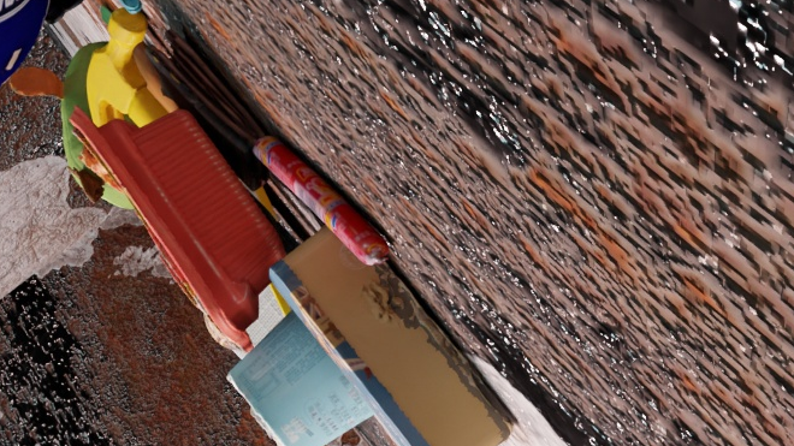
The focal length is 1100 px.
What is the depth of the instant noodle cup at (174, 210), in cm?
76.4
